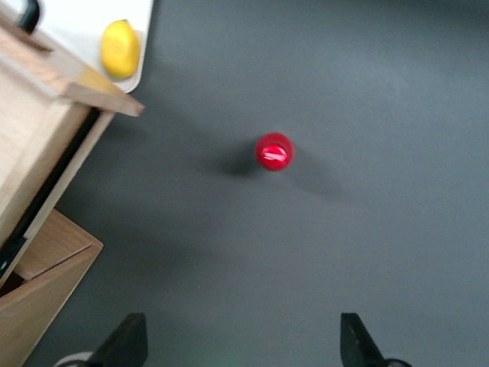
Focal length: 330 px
1. Need the yellow fruit's length.
Options: 82 mm | 173 mm
82 mm
2. In this picture, how far from the camera is the yellow fruit?
Options: 152 mm | 328 mm | 482 mm | 223 mm
482 mm
